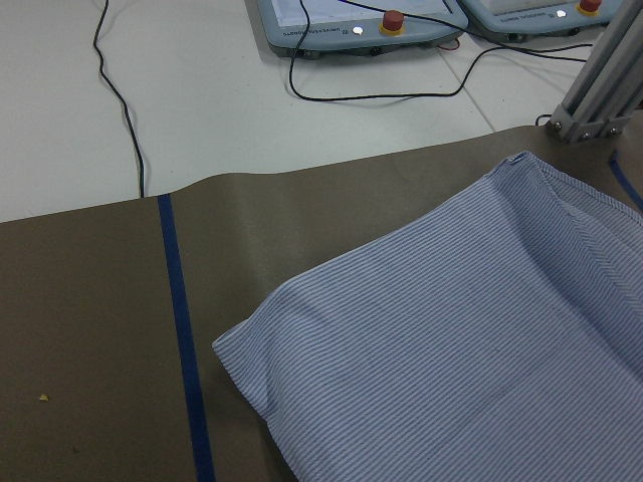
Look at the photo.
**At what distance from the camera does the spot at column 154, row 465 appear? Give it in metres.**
0.270 m.

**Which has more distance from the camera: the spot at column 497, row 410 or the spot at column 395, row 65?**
The spot at column 395, row 65, by depth.

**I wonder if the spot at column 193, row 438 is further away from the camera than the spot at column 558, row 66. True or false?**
False.

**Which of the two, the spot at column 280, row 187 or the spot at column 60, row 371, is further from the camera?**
The spot at column 280, row 187 is farther.

